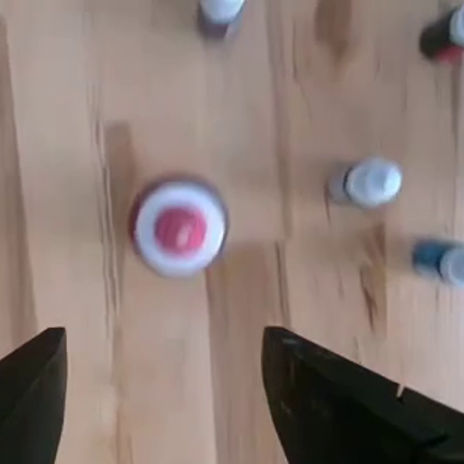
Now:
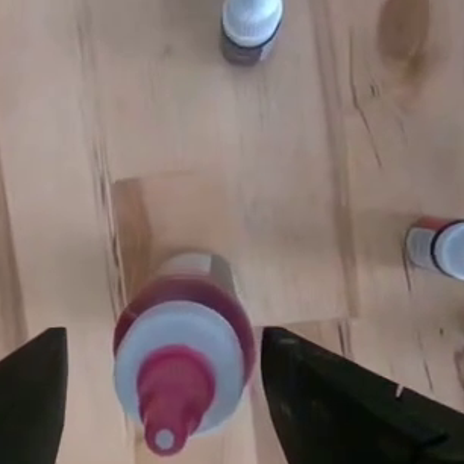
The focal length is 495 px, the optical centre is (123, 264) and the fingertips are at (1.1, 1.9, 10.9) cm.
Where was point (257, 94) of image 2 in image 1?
[223, 62]
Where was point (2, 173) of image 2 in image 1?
[13, 115]
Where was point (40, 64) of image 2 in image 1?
[50, 24]
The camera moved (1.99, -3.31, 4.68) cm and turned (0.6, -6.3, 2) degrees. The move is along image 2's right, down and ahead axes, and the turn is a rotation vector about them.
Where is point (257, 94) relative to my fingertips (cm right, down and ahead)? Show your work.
Match in image 1: (223, 62)
Lens distortion: small
Without the rotation = (223, 62) rotated by (-0.6, 6.3, -2) degrees = (273, 58)
Disparity in y = 58 - 94 = -36 px
Pixels from centre = 58 - 264 = -206 px
Depth = (focal length · move down - pixels from centre · move ahead) / disparity = (495 · (-3.31) - (-206) · 4.68) / (-36) = (-1638.45 - (-964.08)) / (-36) = -674.37 / (-36) = 18.7 cm
Right of the camera = (x - centre x) · depth / focal length = (257 - 123) · 18.7 / 495 = 5.1 cm
Down from the camera = (y - centre y) · depth / focal length = (94 - 264) · 18.7 / 495 = -6.4 cm
Offset = (right, down, depth) - fingertips = (5.1, -6.4, 18.7) - (1.1, 1.9, 10.9) = (4.0, -8.3, 7.8) cm
If I closed now, would that point be between the fingertips? no
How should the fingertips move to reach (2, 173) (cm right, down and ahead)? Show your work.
Match in image 1: (13, 115)
Lens distortion: small
Without the rotation = (13, 115) rotated by (-0.6, 6.3, -2) degrees = (64, 126)
Disparity in x = 64 - 2 = 62 px
Pixels from centre = 64 - 123 = -59 px
Depth = (focal length · move right - pixels from centre · move ahead) / disparity = (495 · 1.99 - (-59) · 4.68) / 62 = (985.05 - (-276.12)) / 62 = 1261.17 / 62 = 20.3 cm
Right of the camera = (x - centre x) · depth / focal length = (2 - 123) · 20.3 / 495 = -5.0 cm
Down from the camera = (y - centre y) · depth / focal length = (173 - 264) · 20.3 / 495 = -3.7 cm
Offset = (right, down, depth) - fingertips = (-5.0, -3.7, 20.3) - (1.1, 1.9, 10.9) = (-6.1, -5.6, 9.4) cm
If I closed now, would that point be between the fingertips? no
